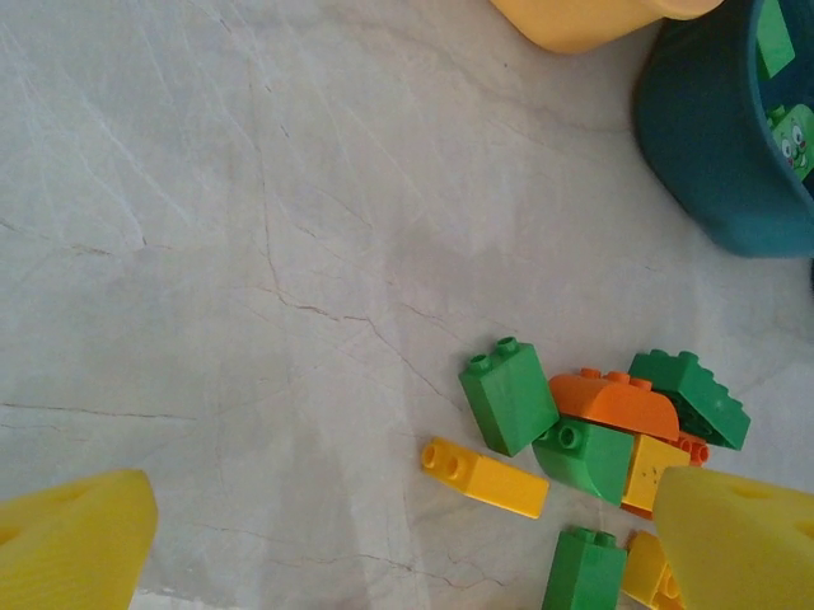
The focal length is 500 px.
Query: If the smaller yellow brick located at 649,581 were pushed straight away from the small green brick located at 504,381, which way would it move from the camera's view, right or left? Return JSON.
Result: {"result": "right"}
Query: Nudging the orange curved brick located at 617,400 so it sits nearer the image's vertical centre line means moving it which way, right or left? Return JSON.
Result: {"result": "left"}
Query: Which way should the camera pan to push the smaller yellow brick located at 649,581 out of the frame as quickly as possible: right or left? Return JSON.
Result: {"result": "left"}
Query: If the gripper's shell got scuffed by the orange curved brick located at 617,400, which side, right or left in the camera's view, would the scuff most likely be on? Return JSON.
Result: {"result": "right"}
